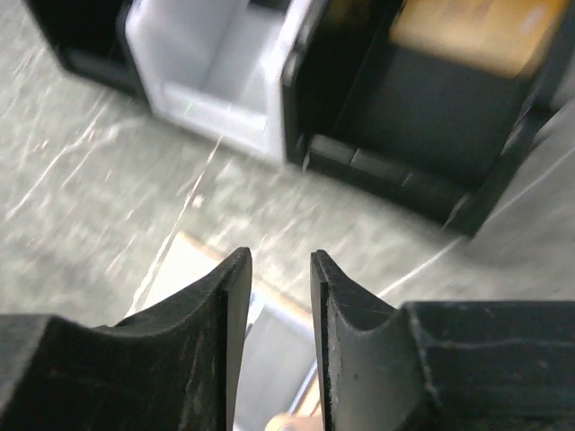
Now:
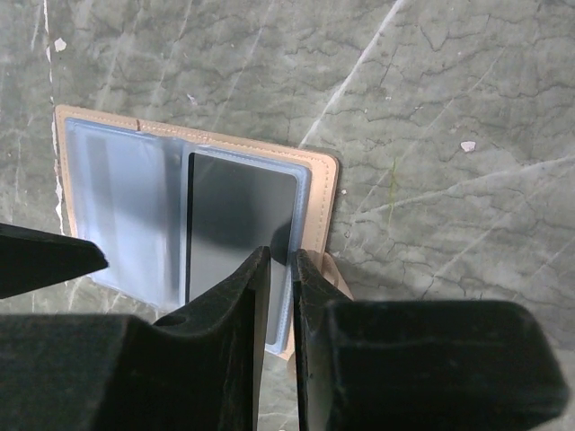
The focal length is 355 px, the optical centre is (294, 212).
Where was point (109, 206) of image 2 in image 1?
hidden
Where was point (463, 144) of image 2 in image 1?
hidden
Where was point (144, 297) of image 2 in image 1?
hidden
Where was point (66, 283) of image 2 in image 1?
hidden
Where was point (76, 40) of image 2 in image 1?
[210, 204]
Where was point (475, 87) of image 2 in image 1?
hidden
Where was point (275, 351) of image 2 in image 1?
out of view
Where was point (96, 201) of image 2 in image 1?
hidden
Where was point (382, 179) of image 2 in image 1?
hidden
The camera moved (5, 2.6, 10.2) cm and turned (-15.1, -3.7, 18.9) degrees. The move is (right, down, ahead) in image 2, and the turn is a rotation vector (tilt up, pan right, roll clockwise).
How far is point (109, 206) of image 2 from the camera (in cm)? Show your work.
Match in image 1: hidden, so can't triangulate
Depth by eye ≈ 18.9 cm
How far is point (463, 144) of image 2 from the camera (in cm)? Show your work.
Match in image 1: hidden, so can't triangulate
Depth by eye ≈ 12.2 cm
